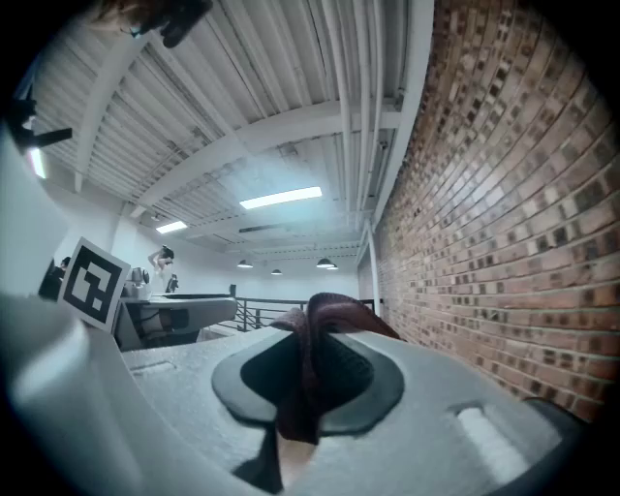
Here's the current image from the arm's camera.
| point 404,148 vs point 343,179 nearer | point 404,148 |
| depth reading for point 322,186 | 2.56 m |
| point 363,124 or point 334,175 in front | point 363,124 |
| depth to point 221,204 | 3.02 m |
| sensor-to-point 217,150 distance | 1.42 m |
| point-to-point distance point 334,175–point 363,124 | 1.23 m |
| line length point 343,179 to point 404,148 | 1.36 m |
